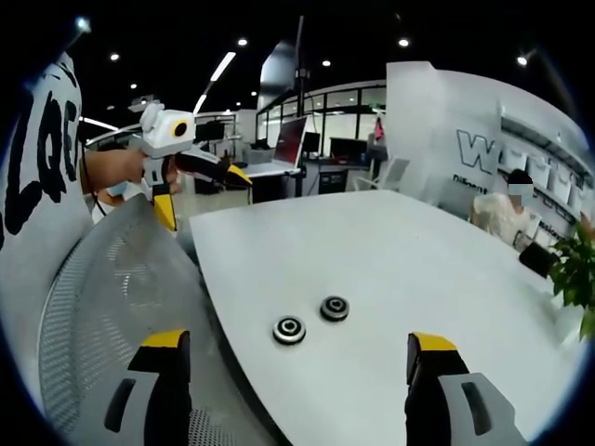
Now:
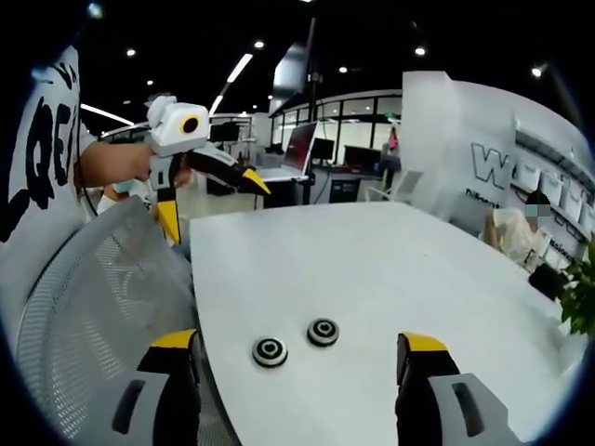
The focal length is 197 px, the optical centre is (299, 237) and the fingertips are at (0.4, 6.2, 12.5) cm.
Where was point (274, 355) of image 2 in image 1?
[293, 332]
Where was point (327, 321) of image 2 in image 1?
[338, 299]
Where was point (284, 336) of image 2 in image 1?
[301, 314]
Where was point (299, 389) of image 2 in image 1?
[320, 362]
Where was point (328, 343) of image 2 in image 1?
[340, 318]
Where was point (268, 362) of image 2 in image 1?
[288, 339]
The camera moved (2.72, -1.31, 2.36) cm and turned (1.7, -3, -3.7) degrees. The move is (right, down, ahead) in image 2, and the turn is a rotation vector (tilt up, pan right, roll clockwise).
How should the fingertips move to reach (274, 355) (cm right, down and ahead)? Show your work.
In image 1: (293, 332)
Lens distortion: too large to triangulate
Estimated depth ≈ 20.1 cm
Right of the camera ≈ -2.9 cm
Down from the camera ≈ 14.0 cm
From the fingertips = (right, down, depth) − fingertips = (-2.9, 14.0, 20.1) − (0.4, 6.2, 12.5) = (-3.3, 7.8, 7.6) cm
If I closed now, would that point be between the fingertips? no
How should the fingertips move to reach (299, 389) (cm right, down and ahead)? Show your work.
In image 1: (320, 362)
Lens distortion: too large to triangulate
Estimated depth ≈ 17.7 cm
Right of the camera ≈ 0.0 cm
Down from the camera ≈ 17.6 cm
From the fingertips = (right, down, depth) − fingertips = (0.0, 17.6, 17.7) − (0.4, 6.2, 12.5) = (-0.4, 11.4, 5.2) cm
If I closed now, would that point be between the fingertips? no
